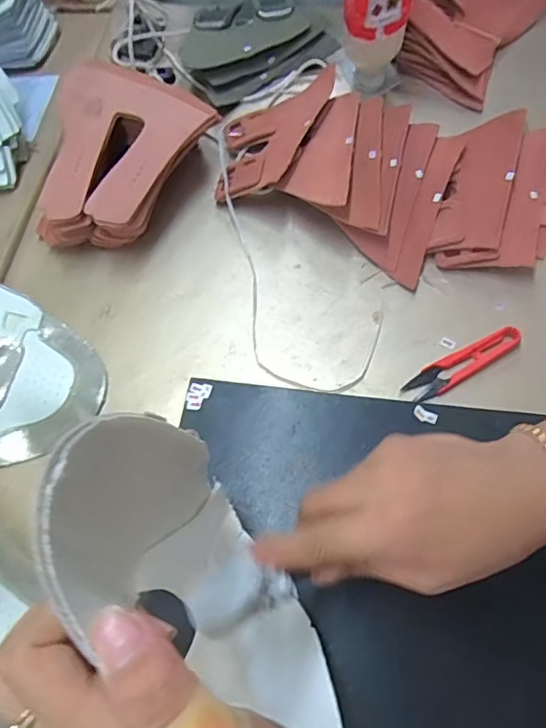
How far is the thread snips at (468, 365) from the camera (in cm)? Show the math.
Opposite edges: (401, 393), (518, 329)
Physical span ≈ 10.5 cm
Span in pixels = √((518 − 401)² + (393 − 329)²) = 133 px
Focal length ≈ 530 px
Distance = focal length × physical span / span in pixels = 530 × 10.5 / 133 = 41.8 cm
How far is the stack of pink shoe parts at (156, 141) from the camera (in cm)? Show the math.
Opposite edges: (145, 74), (102, 248)
Physical span ≈ 17.0 cm
Span in pixels = √((145 − 102)² + (248 − 74)²) = 179 px
Distance = focal length × physical span / span in pixels = 530 × 17.0 / 179 = 50.3 cm
